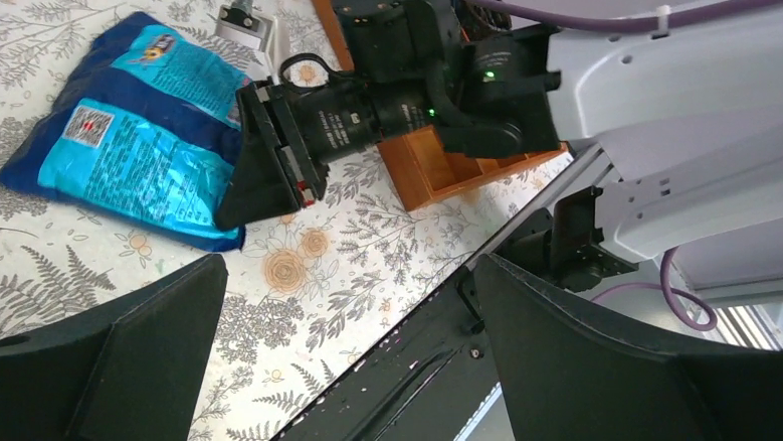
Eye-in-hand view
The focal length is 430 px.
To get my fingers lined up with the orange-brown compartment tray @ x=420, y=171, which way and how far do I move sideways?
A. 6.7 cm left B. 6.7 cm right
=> B
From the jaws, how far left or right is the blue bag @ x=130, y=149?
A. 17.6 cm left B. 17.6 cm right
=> A
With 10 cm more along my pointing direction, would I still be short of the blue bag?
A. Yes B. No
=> A
